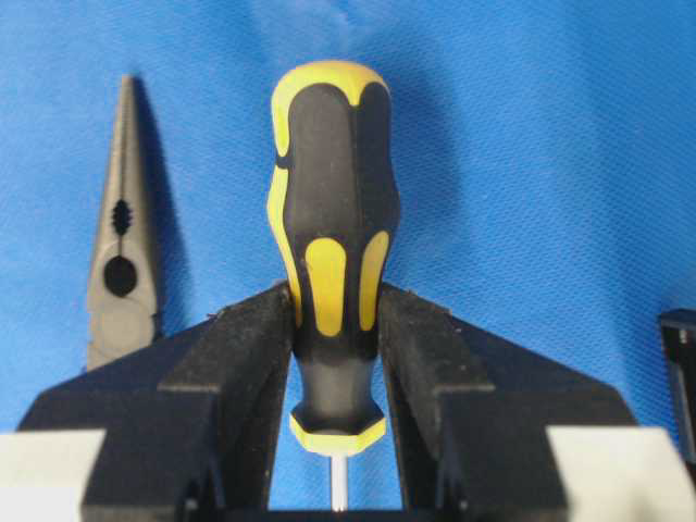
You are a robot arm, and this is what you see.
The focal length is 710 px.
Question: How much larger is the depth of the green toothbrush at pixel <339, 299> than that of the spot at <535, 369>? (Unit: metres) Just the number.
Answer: No green toothbrush visible

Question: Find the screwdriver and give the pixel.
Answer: <328, 250>

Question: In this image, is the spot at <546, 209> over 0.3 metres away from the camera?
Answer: No

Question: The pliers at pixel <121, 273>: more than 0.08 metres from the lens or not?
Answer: Yes

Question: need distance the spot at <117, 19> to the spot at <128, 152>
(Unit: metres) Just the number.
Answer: 0.033

